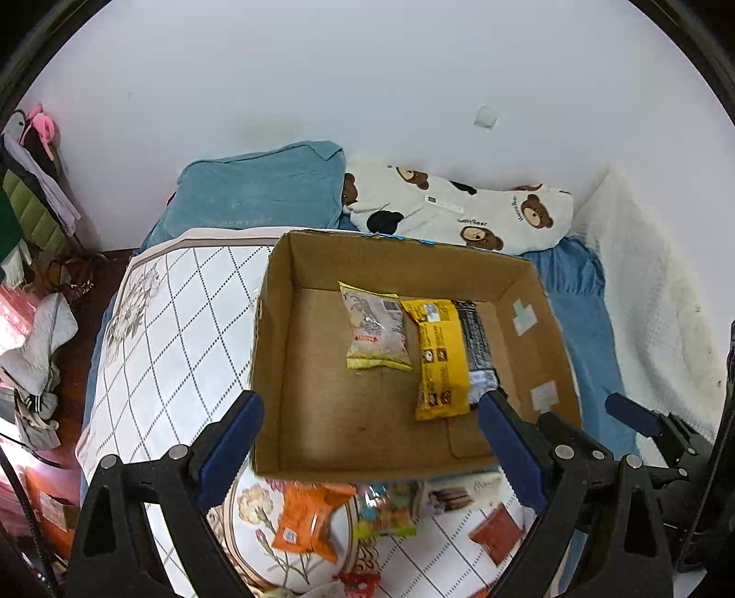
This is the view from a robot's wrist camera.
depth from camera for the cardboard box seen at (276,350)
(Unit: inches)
10.7 inches.

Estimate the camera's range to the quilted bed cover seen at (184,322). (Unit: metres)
0.309 metres.

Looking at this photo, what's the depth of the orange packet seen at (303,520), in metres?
0.226 metres.

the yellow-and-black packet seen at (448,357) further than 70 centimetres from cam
No.

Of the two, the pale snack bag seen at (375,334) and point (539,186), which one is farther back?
Point (539,186).

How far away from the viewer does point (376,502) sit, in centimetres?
25.0 centimetres.

